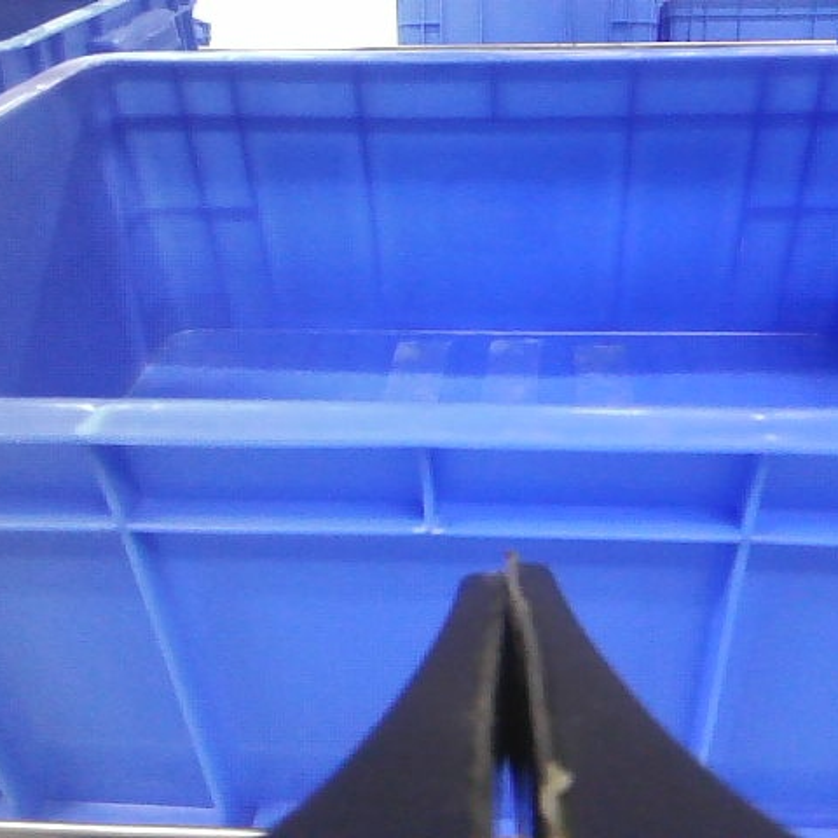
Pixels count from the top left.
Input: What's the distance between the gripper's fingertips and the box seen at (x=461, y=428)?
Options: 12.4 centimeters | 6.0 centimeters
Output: 6.0 centimeters
